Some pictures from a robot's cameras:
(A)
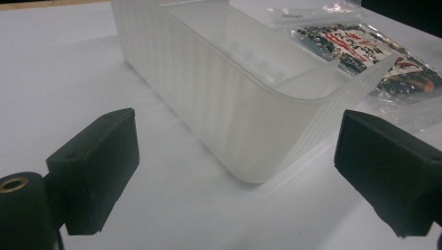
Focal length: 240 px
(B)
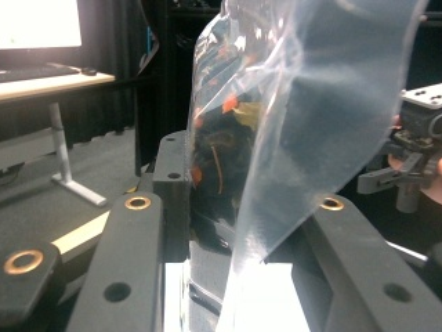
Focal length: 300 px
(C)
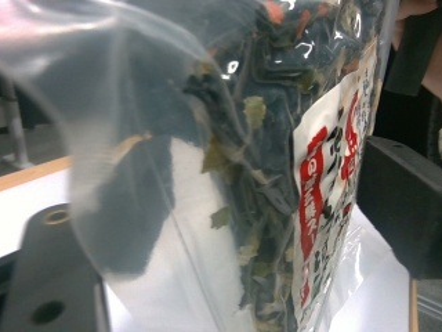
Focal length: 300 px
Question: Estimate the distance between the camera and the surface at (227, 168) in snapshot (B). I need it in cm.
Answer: The camera is 8.2 centimetres from the surface at (227, 168) in snapshot (B).

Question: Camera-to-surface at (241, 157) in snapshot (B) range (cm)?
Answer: It's about 7.8 centimetres away.

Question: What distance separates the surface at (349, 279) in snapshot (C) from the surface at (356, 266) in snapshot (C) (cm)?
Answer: That's roughly 3.2 centimetres.

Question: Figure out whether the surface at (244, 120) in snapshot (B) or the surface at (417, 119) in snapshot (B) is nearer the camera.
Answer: The surface at (244, 120) in snapshot (B).

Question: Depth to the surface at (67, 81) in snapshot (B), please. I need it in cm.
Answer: Roughly 128.3 centimetres from the viewpoint.

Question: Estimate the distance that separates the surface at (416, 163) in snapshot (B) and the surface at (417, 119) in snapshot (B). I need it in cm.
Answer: About 5.5 centimetres, straight-line.

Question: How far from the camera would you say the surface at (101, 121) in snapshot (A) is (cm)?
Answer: 8.6 centimetres from the camera.

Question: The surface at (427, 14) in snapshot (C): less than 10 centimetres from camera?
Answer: no

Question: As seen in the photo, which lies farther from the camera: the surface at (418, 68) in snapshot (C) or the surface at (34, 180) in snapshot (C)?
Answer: The surface at (34, 180) in snapshot (C) is more distant.

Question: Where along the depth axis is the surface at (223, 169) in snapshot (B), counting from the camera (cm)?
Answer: Close to 8.2 centimetres.

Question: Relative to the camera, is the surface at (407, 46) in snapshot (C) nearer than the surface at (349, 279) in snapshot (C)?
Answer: yes

